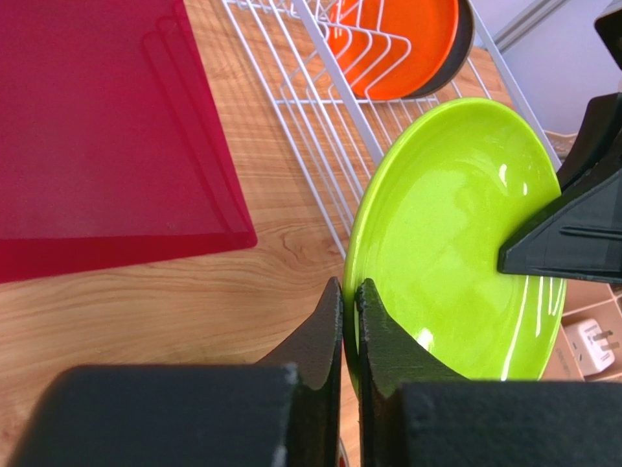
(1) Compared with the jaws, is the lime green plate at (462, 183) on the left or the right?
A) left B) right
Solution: B) right
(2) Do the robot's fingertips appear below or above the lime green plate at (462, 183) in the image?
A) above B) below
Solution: B) below
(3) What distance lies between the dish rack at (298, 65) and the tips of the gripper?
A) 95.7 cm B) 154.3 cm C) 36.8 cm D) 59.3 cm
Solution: C) 36.8 cm
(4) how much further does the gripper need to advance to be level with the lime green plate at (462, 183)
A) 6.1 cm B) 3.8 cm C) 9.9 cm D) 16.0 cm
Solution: A) 6.1 cm
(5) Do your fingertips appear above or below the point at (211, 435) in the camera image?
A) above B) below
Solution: A) above
